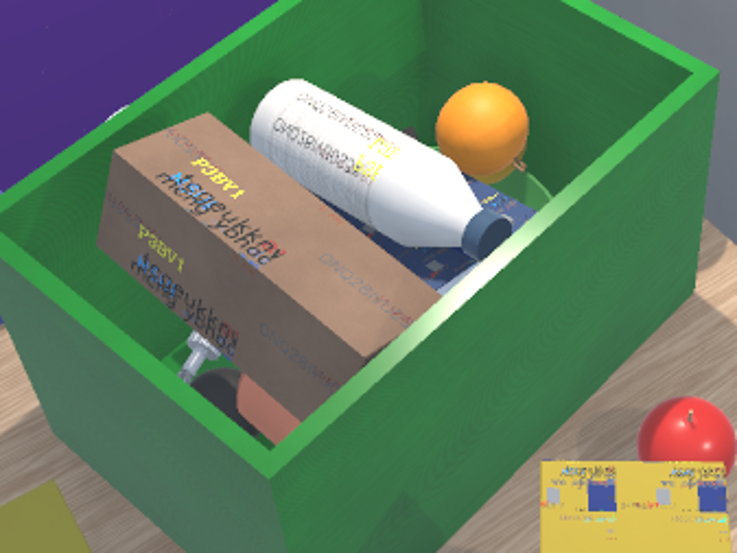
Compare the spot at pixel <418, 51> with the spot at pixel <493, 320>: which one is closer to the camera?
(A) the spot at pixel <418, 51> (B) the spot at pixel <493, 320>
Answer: B
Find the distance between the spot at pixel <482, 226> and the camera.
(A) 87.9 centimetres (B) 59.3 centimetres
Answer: A
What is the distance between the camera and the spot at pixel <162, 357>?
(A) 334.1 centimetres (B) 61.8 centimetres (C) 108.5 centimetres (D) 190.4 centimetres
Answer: C
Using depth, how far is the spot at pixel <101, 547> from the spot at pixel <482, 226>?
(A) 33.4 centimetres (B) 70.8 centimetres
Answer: A
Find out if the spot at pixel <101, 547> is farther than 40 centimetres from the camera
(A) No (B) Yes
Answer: B
